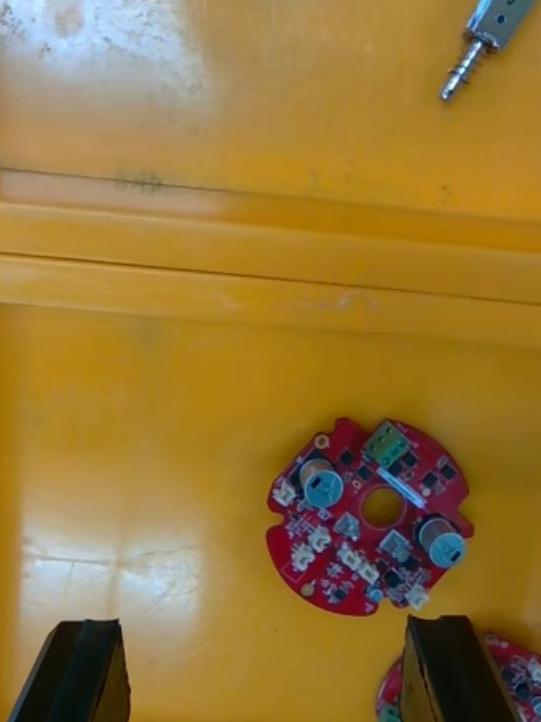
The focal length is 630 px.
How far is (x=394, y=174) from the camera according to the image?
241mm

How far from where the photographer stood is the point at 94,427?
10.72 inches

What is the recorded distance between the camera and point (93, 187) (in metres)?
0.237

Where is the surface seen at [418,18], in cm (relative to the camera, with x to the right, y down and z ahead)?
(5.4, -12.5, 22.3)

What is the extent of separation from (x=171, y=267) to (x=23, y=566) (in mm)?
186

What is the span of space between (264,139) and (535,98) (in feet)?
0.340

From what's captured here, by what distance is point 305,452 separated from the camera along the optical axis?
27.0 centimetres

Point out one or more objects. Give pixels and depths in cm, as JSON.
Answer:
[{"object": "yellow bin", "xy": [141, 486], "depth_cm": 28.2}, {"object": "round red circuit boards", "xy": [367, 513], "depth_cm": 28.3}]

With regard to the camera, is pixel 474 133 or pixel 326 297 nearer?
pixel 326 297

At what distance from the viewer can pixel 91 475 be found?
11.01 inches

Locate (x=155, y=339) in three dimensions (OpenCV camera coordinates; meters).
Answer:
(-0.048, -0.009, 0.260)

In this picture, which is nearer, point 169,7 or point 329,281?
point 329,281

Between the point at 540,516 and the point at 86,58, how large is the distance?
0.896 ft

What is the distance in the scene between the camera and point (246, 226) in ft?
0.606

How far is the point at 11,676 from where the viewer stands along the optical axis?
1.035ft

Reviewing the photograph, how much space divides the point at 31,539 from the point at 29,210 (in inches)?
6.77

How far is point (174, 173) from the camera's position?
0.239m

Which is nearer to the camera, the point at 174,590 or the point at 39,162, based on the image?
the point at 39,162
